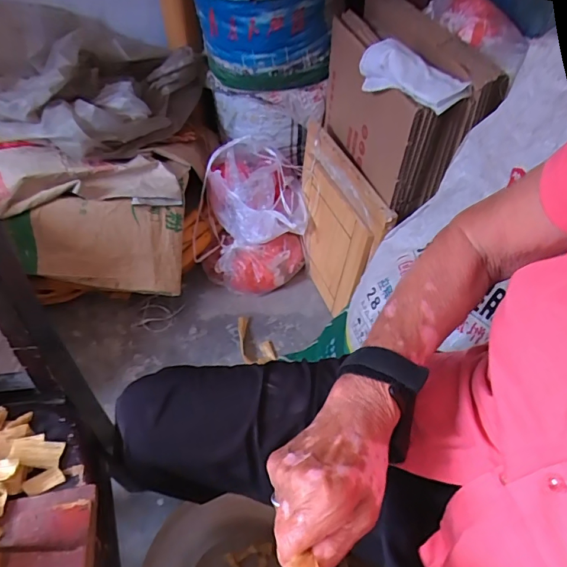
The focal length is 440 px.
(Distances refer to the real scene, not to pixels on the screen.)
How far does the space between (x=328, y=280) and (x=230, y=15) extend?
1.980ft

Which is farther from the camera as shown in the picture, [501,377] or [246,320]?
[246,320]

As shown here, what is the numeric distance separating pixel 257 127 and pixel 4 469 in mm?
891

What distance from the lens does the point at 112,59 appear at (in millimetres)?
1023

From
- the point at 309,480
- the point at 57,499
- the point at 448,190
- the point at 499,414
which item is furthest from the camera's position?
the point at 448,190

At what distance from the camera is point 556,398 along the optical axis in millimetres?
277

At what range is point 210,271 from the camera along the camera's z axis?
1125mm

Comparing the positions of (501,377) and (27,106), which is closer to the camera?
(501,377)

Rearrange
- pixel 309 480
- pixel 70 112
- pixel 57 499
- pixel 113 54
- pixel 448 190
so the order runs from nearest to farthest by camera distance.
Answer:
pixel 309 480 → pixel 57 499 → pixel 448 190 → pixel 70 112 → pixel 113 54

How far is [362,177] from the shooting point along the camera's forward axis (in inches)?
35.30

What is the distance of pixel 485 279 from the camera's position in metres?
0.41

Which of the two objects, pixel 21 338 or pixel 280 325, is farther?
pixel 280 325

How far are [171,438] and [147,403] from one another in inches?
1.60

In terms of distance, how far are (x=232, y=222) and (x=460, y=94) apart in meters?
0.57

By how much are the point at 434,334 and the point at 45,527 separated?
38.3cm

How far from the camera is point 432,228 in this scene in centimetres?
75.0

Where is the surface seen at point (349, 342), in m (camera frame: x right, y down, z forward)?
(0.119, 0.106, 0.794)

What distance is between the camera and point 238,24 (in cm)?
89.1

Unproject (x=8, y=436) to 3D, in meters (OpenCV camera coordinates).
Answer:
(-0.289, 0.161, 0.464)

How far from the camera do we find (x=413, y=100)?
0.71 m

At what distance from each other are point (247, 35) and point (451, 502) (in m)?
0.91

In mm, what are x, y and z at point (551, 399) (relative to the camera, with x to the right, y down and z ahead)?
(170, 74, 279)

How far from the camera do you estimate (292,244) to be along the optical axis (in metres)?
1.11
